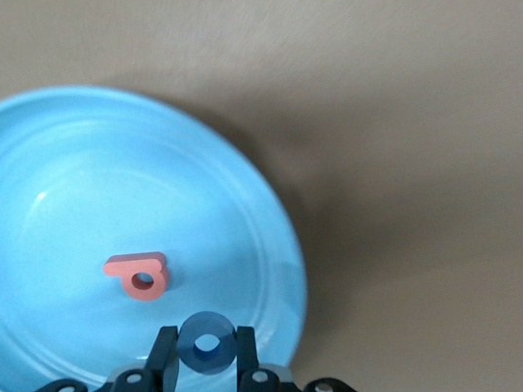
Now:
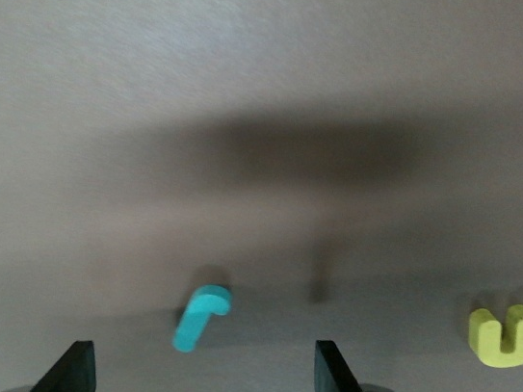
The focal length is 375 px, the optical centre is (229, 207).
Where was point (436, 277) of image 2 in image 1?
out of view
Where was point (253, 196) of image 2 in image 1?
out of view
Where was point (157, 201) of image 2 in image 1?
out of view
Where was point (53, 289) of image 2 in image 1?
out of view
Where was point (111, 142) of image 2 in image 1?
out of view
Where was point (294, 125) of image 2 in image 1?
out of view
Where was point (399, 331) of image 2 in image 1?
out of view
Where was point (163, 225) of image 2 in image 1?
out of view
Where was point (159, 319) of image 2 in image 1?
out of view
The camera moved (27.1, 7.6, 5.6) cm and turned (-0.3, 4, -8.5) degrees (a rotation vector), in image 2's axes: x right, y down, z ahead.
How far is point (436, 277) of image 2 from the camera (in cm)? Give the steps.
Match in image 1: out of view, so can't triangulate
Depth ≈ 15.3 cm
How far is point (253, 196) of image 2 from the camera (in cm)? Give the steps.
Match in image 1: out of view, so can't triangulate
Depth ≈ 14.7 cm
